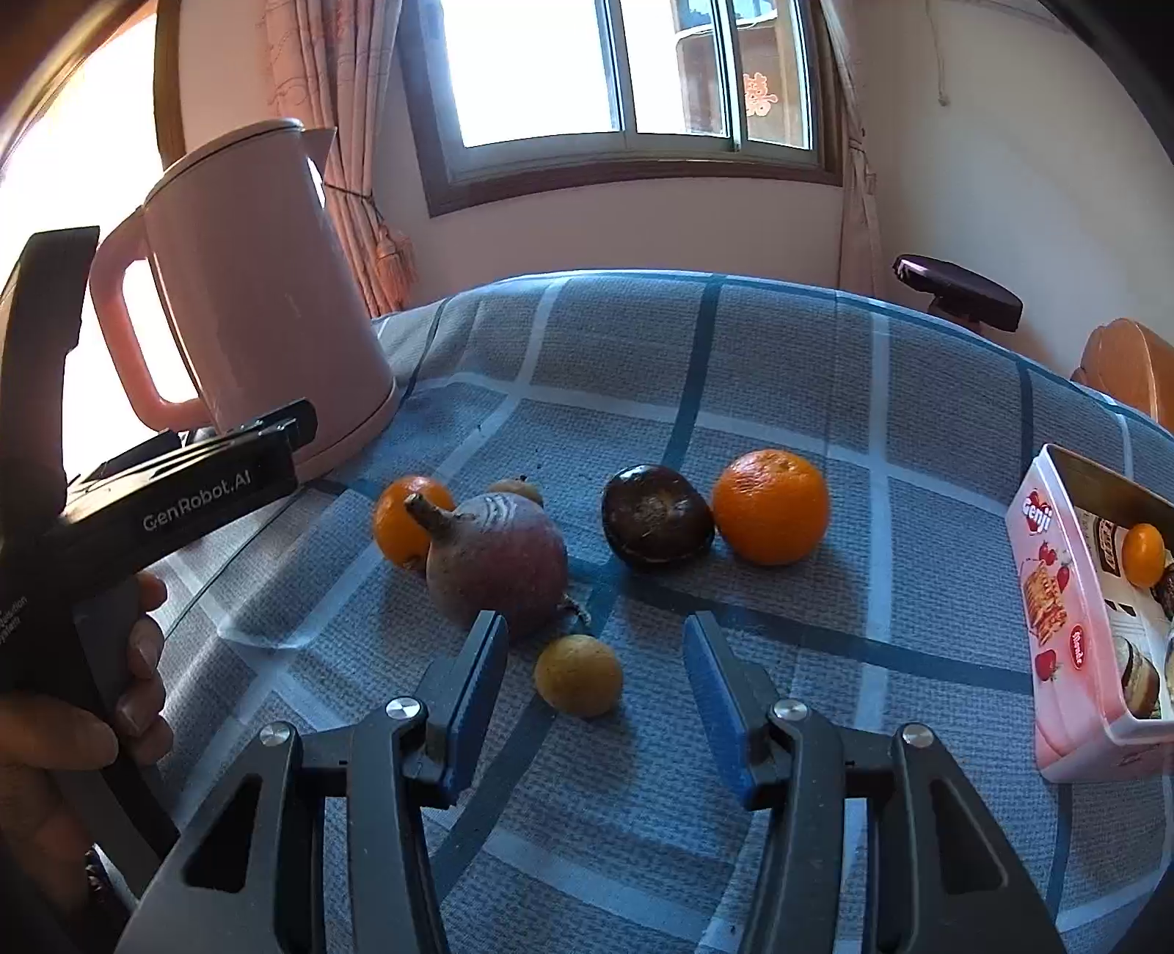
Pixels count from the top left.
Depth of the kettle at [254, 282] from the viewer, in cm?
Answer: Around 17.7 cm.
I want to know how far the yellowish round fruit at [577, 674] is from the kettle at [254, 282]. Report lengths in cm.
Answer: About 25.9 cm, straight-line.
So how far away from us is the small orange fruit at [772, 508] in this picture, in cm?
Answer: 15.1 cm, roughly.
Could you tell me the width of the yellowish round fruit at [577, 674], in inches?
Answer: Approximately 1.0 in.
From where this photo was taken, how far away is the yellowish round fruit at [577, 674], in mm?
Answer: 123 mm, roughly.
